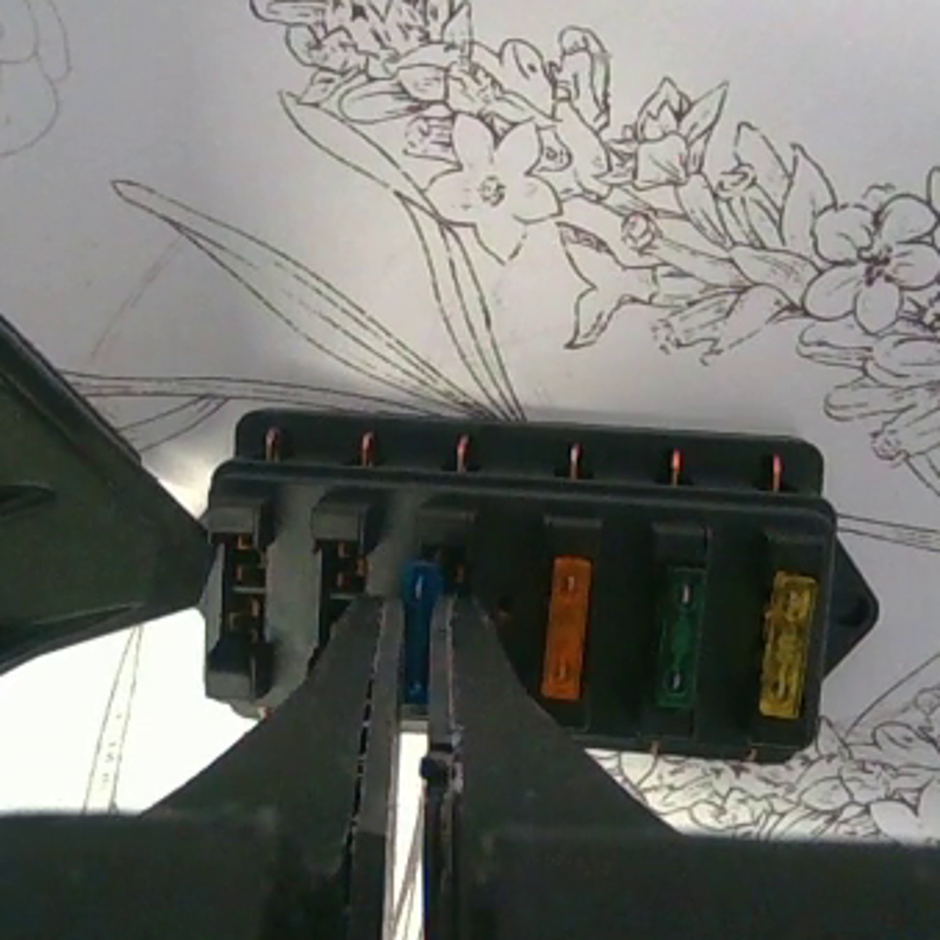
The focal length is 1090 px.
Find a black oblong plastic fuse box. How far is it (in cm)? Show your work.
Location: (328, 503)
Edges: (211, 565), (876, 605)
Size in pixels = sqrt((876 - 211)^2 + (605 - 565)^2) = 666 px
True size ≈ 10.4 cm
Depth = focal length * true size / size in pixels = 1090 * 10.4 / 666 = 17.0 cm
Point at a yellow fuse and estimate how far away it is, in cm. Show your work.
Location: (791, 597)
Edges: (775, 716), (795, 576)
Size in pixels = sqrt((795 - 775)^2 + (716 - 576)^2) = 141 px
True size ≈ 1.9 cm
Depth = focal length * true size / size in pixels = 1090 * 1.9 / 141 = 14.7 cm
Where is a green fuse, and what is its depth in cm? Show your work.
Location: (680, 628)
Edges: (673, 709), (686, 571)
Size in pixels = sqrt((686 - 673)^2 + (709 - 571)^2) = 139 px
True size ≈ 1.9 cm
Depth = focal length * true size / size in pixels = 1090 * 1.9 / 139 = 14.9 cm
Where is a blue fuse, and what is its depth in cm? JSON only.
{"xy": [422, 578], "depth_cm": 14.9}
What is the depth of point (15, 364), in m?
0.117
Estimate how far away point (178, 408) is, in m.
0.189
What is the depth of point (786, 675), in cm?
14.8
